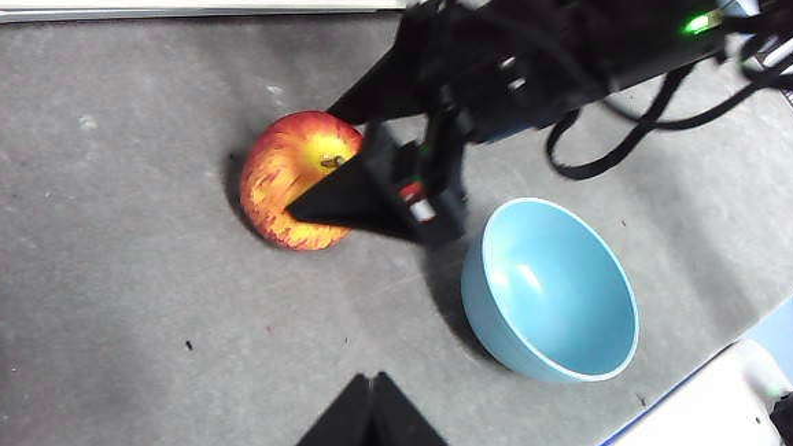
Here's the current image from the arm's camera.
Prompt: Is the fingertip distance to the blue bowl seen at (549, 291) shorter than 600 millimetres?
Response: Yes

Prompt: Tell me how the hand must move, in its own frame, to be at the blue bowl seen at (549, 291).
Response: Right: 124 millimetres, down: 118 millimetres, forward: 294 millimetres

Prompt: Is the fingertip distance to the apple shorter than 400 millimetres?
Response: Yes

